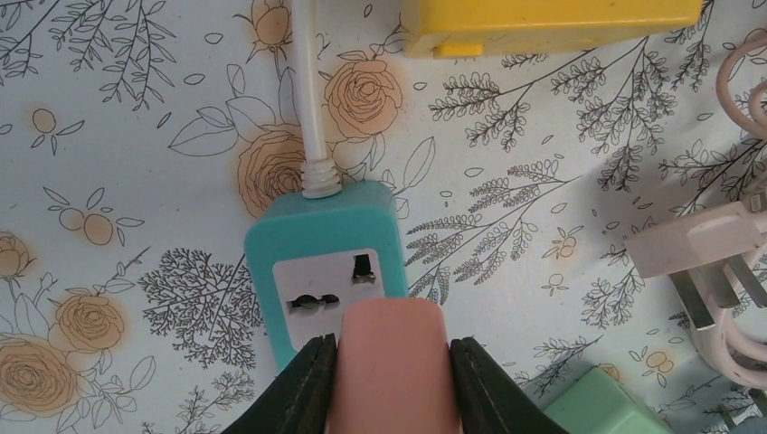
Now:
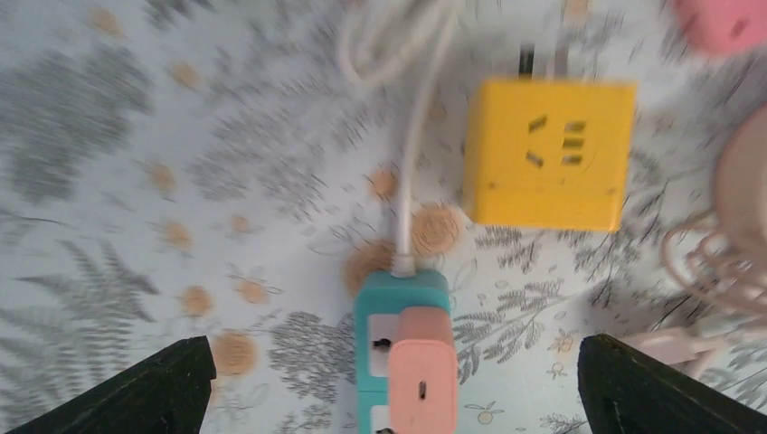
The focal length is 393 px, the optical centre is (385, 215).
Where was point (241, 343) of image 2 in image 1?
[99, 305]
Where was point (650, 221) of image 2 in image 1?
[692, 49]
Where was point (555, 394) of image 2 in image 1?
[553, 314]
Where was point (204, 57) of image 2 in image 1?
out of view
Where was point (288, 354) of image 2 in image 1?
[173, 312]
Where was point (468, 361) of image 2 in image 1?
[433, 288]
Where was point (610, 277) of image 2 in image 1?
[630, 143]
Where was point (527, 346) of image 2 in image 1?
[515, 257]
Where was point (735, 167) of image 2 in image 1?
out of view
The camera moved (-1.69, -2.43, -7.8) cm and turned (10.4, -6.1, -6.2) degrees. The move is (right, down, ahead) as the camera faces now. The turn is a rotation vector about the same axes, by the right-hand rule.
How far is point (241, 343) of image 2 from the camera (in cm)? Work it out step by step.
In image 1: (99, 305)
Lens distortion: small
With the camera's turn undone = (99, 305) rotated by (-10.4, 6.1, 6.2) degrees = (135, 345)
Parallax in x = 135 - 241 = -106 px
Pixels from centre = 135 - 385 = -250 px
Depth = (focal length × move right - pixels from centre × move ahead) / parallax = (393 × (-1.69) - (-250) × (-7.8)) / (-106) = (-664.17 - 1950) / (-106) = -2614.17 / (-106) = 24.7 cm
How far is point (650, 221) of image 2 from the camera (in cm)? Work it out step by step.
In image 1: (692, 49)
Lens distortion: small
With the camera's turn undone = (692, 49) rotated by (-10.4, 6.1, 6.2) degrees = (760, 153)
Parallax in x = 760 - 650 = 110 px
Pixels from centre = 760 - 385 = 375 px
Depth = (focal length × move right - pixels from centre × move ahead) / parallax = (393 × (-1.69) - 375 × (-7.8)) / 110 = (-664.17 - (-2925)) / 110 = 2260.83 / 110 = 20.6 cm
